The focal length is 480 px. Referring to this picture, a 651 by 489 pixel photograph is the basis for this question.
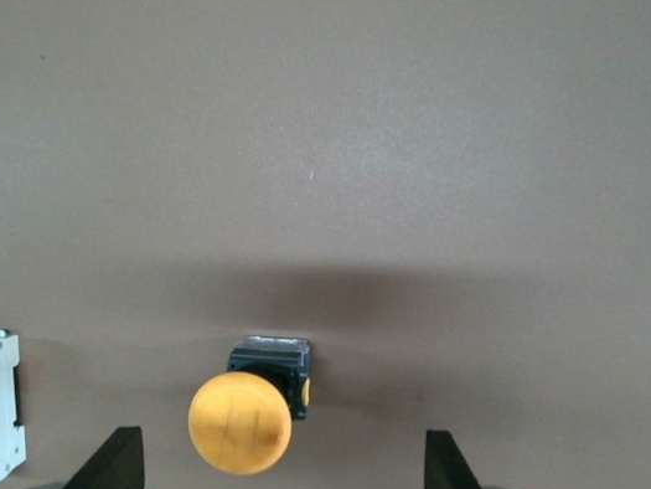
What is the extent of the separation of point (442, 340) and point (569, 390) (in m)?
0.068

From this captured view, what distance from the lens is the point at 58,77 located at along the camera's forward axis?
25.1 centimetres

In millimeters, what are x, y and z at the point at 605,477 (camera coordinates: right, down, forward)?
(143, 118, 238)

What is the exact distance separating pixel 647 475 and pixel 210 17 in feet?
1.044

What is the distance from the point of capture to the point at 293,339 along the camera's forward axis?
0.248 meters

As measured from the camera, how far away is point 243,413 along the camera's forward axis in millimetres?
172

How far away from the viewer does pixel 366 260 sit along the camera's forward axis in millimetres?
243

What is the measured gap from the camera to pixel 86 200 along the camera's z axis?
0.253m

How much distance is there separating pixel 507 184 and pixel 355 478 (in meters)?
0.170

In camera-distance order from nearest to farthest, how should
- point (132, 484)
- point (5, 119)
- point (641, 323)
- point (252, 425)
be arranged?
point (132, 484) → point (252, 425) → point (641, 323) → point (5, 119)

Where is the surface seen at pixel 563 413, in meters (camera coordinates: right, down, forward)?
(0.120, 0.086, 0.238)

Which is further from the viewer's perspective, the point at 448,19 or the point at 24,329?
the point at 24,329

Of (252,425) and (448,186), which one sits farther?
(448,186)

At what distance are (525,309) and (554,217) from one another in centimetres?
4.7

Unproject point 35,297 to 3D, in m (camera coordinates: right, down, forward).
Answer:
(-0.159, 0.029, 0.258)

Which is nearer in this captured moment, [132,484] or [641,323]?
[132,484]

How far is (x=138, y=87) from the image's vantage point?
24.8 cm

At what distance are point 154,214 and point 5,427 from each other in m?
0.142

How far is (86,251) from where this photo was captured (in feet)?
0.835

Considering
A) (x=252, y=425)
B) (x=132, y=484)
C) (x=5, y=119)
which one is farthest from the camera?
(x=5, y=119)

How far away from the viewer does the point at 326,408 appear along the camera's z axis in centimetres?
24.8

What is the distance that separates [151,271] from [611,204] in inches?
9.17

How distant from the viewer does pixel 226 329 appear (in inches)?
9.86
